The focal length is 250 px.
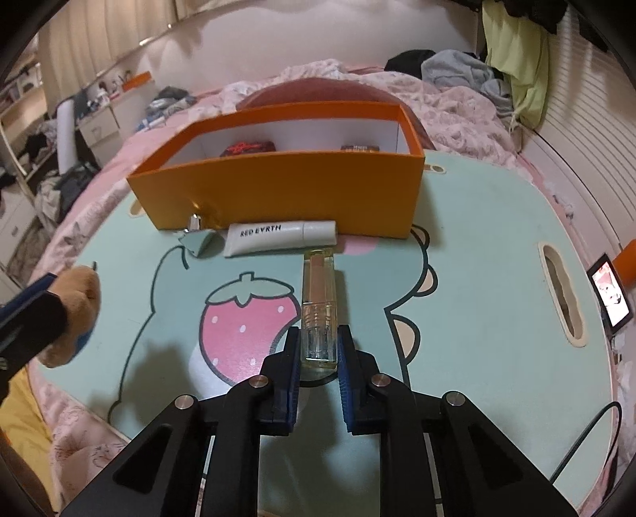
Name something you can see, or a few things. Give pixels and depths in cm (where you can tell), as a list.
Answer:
- clear lip-gloss tube (318,302)
- white RED EARTH tube (278,236): 16.6 cm
- box (286,191): 15.2 cm
- silver triangular bottle (197,238): 17.5 cm
- phone (610,298)

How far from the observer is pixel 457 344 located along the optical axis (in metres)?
0.12

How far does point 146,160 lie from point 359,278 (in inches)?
8.87

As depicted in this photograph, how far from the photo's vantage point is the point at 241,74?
98.7 centimetres

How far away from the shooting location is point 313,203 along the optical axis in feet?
0.52

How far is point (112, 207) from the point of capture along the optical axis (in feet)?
1.08

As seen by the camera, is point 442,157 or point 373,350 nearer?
point 373,350

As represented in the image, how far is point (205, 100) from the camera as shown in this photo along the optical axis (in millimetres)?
1004

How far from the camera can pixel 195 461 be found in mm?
48

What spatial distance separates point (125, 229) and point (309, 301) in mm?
256

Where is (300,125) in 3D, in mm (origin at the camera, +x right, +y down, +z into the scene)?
(-18, -153, 227)

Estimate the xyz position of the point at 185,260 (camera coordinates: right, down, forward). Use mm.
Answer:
(-109, -8, 181)

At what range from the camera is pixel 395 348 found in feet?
0.41

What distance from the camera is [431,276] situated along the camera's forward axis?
5.97 inches

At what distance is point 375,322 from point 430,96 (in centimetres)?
82.2

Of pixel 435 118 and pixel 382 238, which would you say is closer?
pixel 382 238

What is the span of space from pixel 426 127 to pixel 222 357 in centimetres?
56.9

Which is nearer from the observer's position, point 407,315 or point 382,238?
point 407,315
